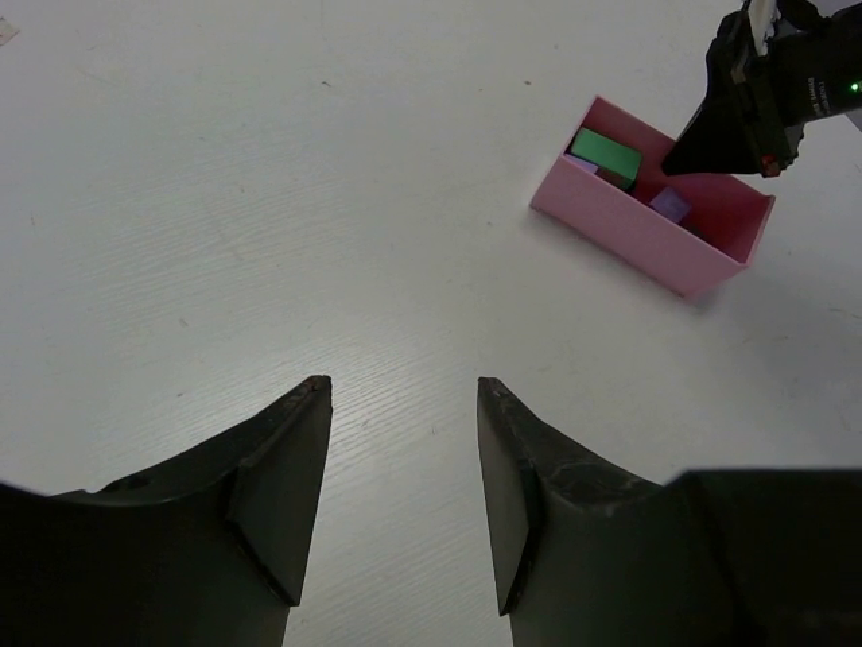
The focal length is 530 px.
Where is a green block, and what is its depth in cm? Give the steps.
Location: (590, 147)
Edges: (573, 141), (636, 173)
Size in pixels = sqrt((636 - 573)^2 + (173 - 141)^2) = 71 px
Physical size: about 6.0 cm
Depth = focal length * physical size / size in pixels = 530 * 6.0 / 71 = 44.8 cm
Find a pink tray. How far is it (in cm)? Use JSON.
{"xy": [732, 214], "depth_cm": 45.4}
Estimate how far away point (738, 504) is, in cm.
3.2
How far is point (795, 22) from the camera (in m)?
0.336
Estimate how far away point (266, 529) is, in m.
0.091
